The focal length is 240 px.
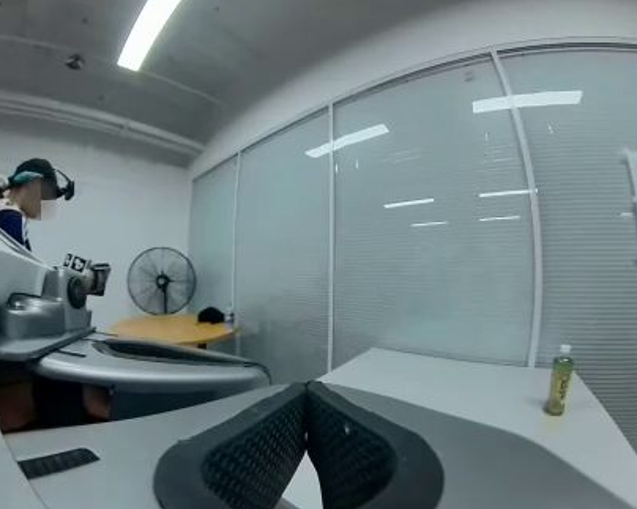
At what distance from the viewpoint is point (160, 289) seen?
94.69 inches

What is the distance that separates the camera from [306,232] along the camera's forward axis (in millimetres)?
1629

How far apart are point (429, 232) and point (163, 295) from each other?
274.3 centimetres

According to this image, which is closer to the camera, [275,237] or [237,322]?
[275,237]

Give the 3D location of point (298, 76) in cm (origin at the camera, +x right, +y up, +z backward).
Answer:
(-15.3, 158.0, -185.4)

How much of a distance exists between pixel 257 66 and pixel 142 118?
1610mm

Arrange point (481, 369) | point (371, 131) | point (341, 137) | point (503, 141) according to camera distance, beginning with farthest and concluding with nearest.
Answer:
point (341, 137) > point (371, 131) > point (503, 141) > point (481, 369)

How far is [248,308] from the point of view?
195.3 centimetres

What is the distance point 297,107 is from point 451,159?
1319mm

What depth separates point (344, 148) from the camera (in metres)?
1.51

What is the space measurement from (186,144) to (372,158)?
2.49m

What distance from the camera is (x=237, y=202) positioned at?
218.0 cm

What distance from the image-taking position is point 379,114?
4.523ft

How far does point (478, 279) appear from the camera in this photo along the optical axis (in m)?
1.00

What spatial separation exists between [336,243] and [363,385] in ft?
2.88

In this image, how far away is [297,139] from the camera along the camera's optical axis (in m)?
1.78

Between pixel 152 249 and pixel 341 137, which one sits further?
pixel 152 249

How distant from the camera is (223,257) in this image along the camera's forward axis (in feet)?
7.39

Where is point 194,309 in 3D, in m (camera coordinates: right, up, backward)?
(-1.479, -0.651, -2.580)

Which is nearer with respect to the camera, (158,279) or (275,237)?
(275,237)

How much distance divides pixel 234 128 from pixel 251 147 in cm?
52.5

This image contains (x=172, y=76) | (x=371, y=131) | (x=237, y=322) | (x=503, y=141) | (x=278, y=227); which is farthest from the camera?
(x=172, y=76)

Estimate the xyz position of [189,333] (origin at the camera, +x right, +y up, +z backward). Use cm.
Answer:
(-86.5, -52.7, -142.0)
